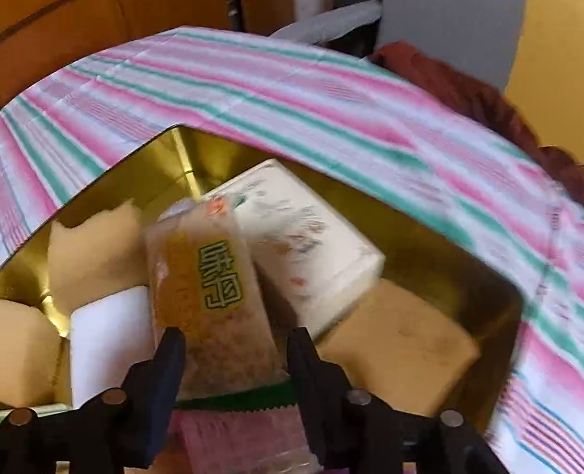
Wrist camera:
**Give a pixel on a gold tin tray, and its distance along the optical axis in meters.**
(499, 299), 0.15 m

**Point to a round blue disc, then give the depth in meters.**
I can't see the round blue disc here.

**How far off is the white box at (305, 246) from whoever took this picture, in meters? A rough figure will do. Tell me briefly.**
I'd estimate 0.16 m.

**What's the camera's distance to the spot at (56, 410), in meters? A rough figure will do. Tell me briefly.**
0.11 m, roughly.

**Which is nearer in depth, the snack packet at (211, 299) or the spot at (468, 60)? Tell me briefly.**
Closer: the snack packet at (211, 299)

